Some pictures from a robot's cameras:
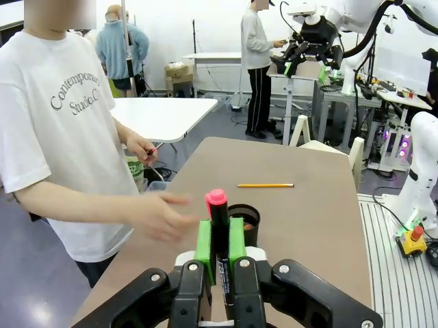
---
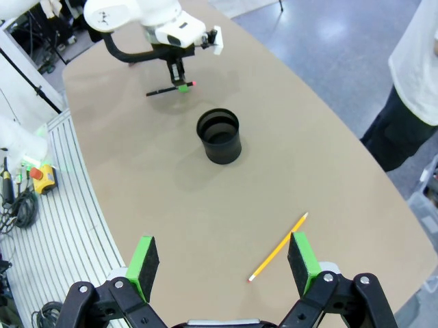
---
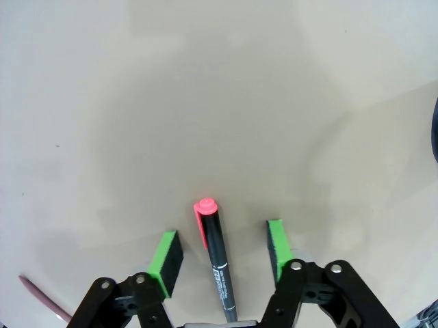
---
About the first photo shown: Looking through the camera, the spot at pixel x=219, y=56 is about 3.3 m away.
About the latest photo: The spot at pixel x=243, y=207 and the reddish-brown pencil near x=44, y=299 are 0.2 m apart.
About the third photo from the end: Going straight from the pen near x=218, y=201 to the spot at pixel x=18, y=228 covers 2.7 m.
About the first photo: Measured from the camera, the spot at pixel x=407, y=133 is 2.1 m away.
